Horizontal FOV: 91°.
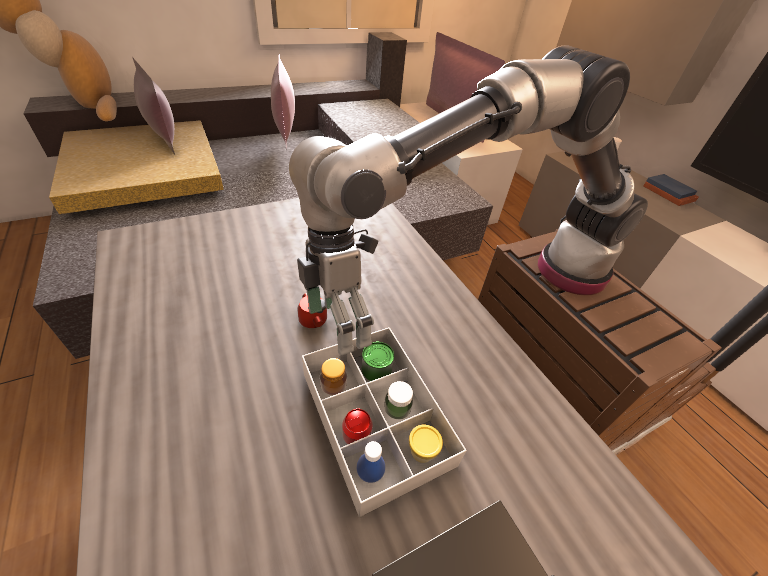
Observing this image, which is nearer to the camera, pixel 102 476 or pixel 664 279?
pixel 102 476

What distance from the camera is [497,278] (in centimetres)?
112.1

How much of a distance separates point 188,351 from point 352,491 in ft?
1.56

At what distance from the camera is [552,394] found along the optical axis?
832 millimetres

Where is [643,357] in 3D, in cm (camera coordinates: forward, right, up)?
(82.9, 56.7, -15.2)

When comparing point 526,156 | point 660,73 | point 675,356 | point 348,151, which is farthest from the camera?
point 526,156

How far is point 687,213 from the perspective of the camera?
194.7cm

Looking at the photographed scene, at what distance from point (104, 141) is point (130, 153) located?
0.20m

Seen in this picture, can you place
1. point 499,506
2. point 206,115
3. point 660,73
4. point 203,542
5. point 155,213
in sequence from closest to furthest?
1. point 499,506
2. point 203,542
3. point 155,213
4. point 660,73
5. point 206,115

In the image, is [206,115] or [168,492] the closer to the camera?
[168,492]

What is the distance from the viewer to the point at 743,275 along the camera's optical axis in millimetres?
1609

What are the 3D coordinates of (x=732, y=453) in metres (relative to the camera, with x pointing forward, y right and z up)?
(1.605, 1.474, -0.700)

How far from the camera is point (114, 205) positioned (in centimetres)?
164.1

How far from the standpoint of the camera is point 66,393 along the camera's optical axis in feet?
5.12

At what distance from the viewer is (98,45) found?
1986mm

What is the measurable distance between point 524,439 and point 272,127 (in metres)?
2.30

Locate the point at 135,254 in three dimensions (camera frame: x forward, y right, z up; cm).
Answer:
(104.9, -68.7, 9.3)

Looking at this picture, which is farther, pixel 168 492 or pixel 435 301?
pixel 435 301

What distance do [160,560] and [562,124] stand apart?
868 millimetres

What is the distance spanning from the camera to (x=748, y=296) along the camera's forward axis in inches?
63.44

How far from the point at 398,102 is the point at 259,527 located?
2.64m

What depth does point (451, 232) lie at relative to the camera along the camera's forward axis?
197.3cm

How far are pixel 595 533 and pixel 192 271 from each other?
105.5 centimetres
